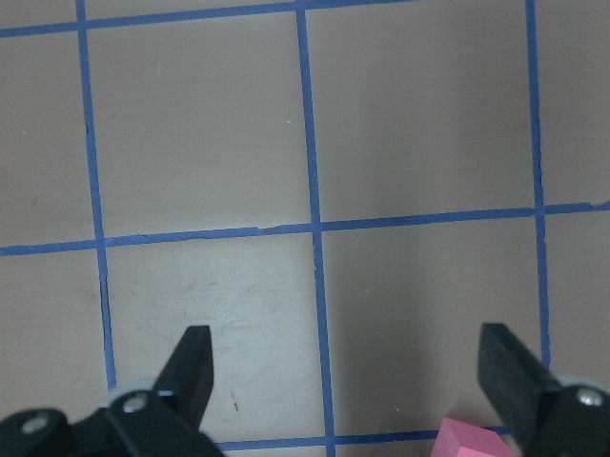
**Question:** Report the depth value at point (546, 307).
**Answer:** 47.9 cm, roughly.

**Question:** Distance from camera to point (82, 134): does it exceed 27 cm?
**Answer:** Yes.

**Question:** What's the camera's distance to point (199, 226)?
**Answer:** 48.3 cm, roughly.

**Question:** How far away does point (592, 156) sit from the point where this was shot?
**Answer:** It's about 47.1 cm away.

